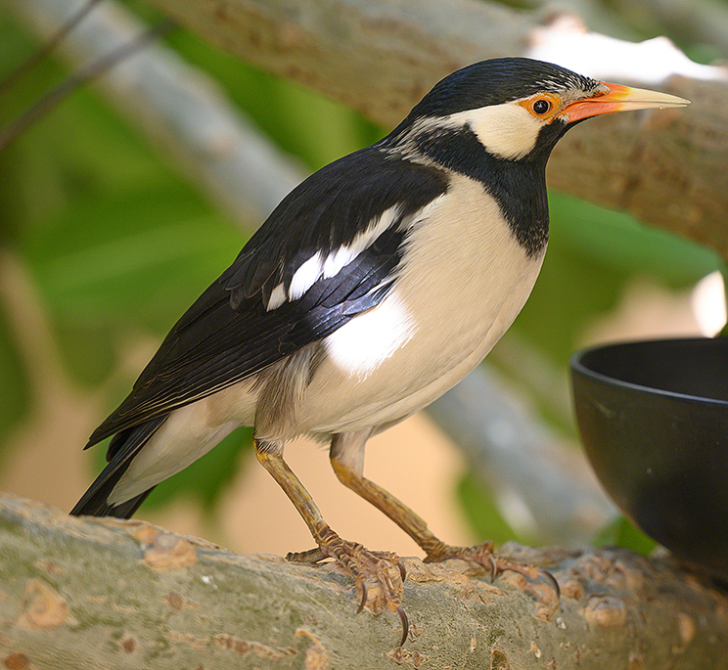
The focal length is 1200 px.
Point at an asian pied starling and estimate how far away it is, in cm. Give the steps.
Position in the image: (365, 302)
Edges: (130, 513), (575, 77)
Size in pixels = √((575 - 130)² + (513 - 77)²) = 623 px
Physical size ≈ 17.7 cm
Distance from the camera = focal length · physical size / size in pixels = 1200 · 17.7 / 623 = 34.1 cm
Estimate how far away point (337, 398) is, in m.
0.337
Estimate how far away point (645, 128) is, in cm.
43.6
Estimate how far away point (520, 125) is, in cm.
34.2
